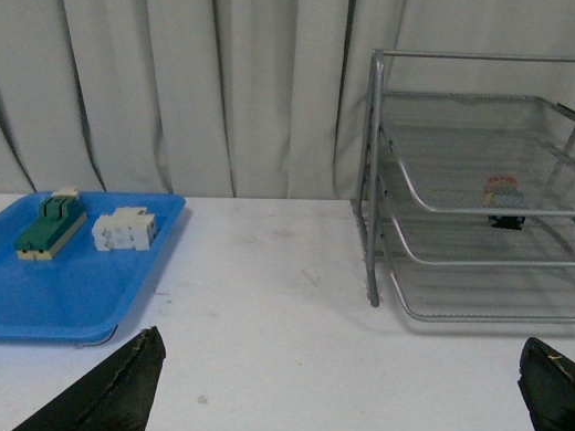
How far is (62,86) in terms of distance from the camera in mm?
657

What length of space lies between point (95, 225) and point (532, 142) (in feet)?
2.161

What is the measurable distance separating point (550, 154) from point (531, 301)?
0.233m

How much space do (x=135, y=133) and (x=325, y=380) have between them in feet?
1.558

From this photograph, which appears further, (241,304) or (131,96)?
(131,96)

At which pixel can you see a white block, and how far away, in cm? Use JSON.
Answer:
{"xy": [123, 230], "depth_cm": 60.9}

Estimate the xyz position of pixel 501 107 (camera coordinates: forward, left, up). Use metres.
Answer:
(0.655, -0.317, 0.159)

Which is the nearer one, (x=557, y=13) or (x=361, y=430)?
(x=361, y=430)

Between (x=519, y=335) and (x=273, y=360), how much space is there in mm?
266

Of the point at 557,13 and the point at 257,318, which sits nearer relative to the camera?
the point at 257,318

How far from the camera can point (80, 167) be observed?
72.3 cm

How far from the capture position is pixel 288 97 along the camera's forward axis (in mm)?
657

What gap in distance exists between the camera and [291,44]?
0.619m

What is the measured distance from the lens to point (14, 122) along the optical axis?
68.3cm

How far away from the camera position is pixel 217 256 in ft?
1.975

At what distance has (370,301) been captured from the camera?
508 mm

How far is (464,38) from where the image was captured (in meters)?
0.612

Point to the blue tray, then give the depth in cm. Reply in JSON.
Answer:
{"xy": [7, 300], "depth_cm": 52.0}

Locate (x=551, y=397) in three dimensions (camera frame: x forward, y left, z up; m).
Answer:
(0.085, -0.053, -0.036)
